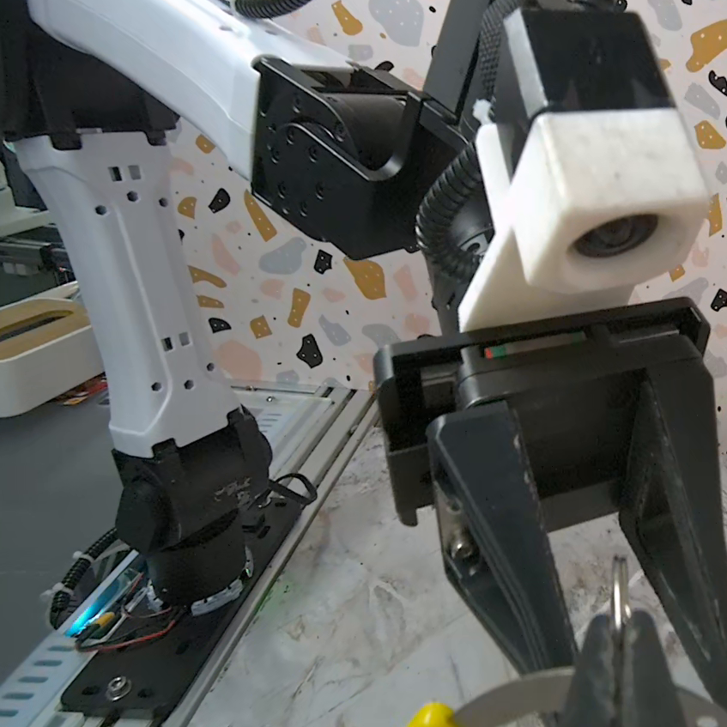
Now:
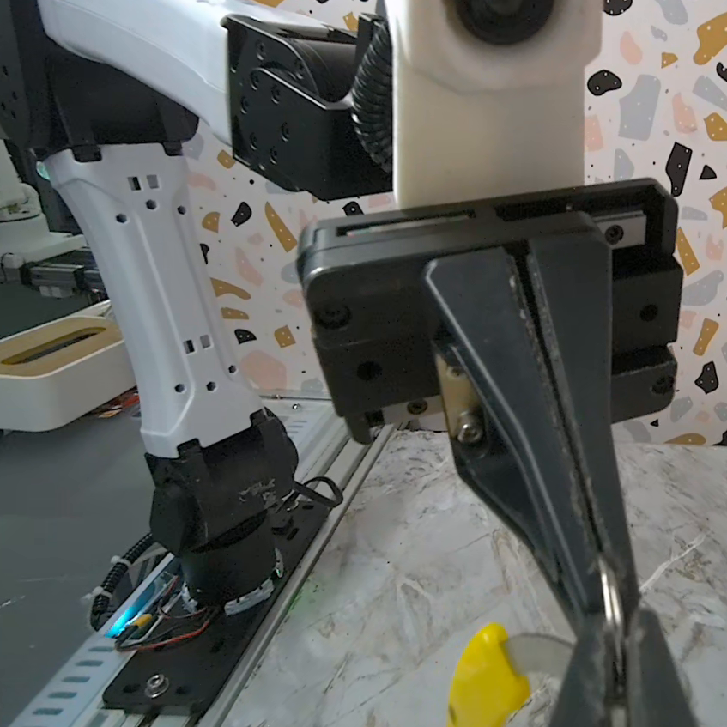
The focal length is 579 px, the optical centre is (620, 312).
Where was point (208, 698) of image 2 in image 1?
[171, 701]
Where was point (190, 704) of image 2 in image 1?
[152, 707]
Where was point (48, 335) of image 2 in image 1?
[11, 317]
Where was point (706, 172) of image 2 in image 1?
hidden
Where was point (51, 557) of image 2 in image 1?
[10, 550]
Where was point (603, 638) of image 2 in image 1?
on the gripper
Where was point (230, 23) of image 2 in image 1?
moved
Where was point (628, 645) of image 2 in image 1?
on the gripper
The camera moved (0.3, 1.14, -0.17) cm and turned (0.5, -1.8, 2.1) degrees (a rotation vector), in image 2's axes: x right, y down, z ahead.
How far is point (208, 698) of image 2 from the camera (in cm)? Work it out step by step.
In image 1: (171, 701)
Lens distortion: small, but non-square pixels can throw off triangulation
Depth by eye ≈ 40.0 cm
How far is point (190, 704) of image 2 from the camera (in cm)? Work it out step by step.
In image 1: (152, 707)
Lens distortion: small, but non-square pixels can throw off triangulation
Depth by eye ≈ 39.4 cm
